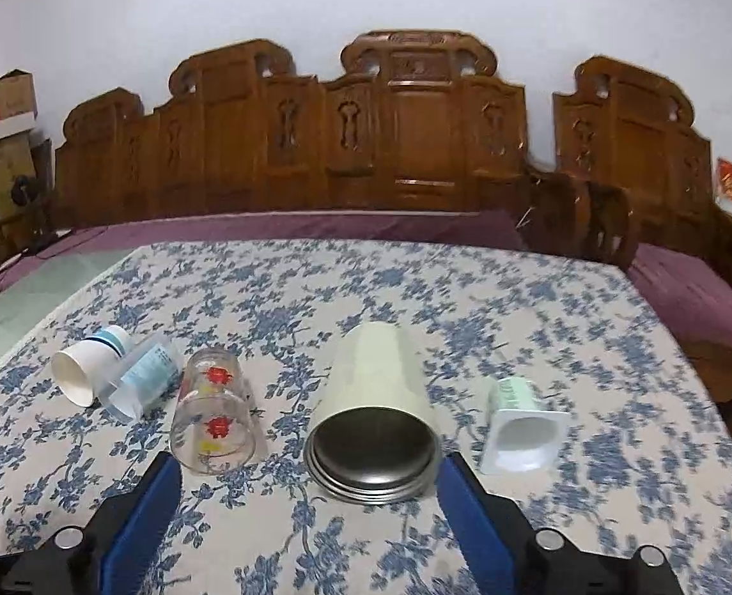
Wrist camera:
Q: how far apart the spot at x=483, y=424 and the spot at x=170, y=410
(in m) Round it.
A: 0.30
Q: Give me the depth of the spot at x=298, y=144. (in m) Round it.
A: 1.32
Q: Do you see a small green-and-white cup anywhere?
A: yes
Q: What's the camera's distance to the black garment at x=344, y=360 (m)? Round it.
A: black garment not visible
